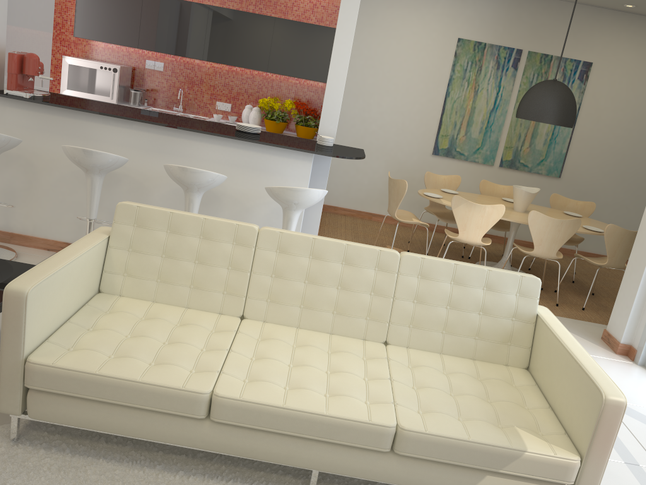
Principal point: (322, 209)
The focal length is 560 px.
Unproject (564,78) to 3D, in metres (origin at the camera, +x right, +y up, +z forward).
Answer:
(3.08, 1.67, 7.12)

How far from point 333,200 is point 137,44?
125 inches

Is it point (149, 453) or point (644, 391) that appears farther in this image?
point (644, 391)

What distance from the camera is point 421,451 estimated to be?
232 cm

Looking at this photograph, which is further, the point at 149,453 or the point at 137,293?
the point at 137,293

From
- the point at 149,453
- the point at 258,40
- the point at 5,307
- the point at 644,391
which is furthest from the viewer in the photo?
the point at 258,40

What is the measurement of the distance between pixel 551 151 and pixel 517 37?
1.53 metres

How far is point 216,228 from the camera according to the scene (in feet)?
9.91

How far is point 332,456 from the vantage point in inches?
92.4

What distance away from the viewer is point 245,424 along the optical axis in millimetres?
2318

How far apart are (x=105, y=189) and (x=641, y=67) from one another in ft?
21.4

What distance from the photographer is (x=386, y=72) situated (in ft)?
23.6

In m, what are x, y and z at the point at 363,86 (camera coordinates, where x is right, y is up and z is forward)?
(0.52, 1.60, 7.25)

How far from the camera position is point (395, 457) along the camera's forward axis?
2.35 m

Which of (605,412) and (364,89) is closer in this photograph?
(605,412)

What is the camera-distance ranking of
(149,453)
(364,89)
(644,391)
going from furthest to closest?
(364,89)
(644,391)
(149,453)

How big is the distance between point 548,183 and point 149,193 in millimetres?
5316

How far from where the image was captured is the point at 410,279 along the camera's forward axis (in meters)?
3.03

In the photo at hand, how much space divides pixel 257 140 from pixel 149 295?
1650 mm

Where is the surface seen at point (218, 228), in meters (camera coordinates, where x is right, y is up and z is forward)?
(-0.56, -0.10, 3.02)

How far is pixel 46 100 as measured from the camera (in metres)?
4.36

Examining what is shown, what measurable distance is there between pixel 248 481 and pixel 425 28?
5.99 meters

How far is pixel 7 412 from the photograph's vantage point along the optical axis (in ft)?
7.77
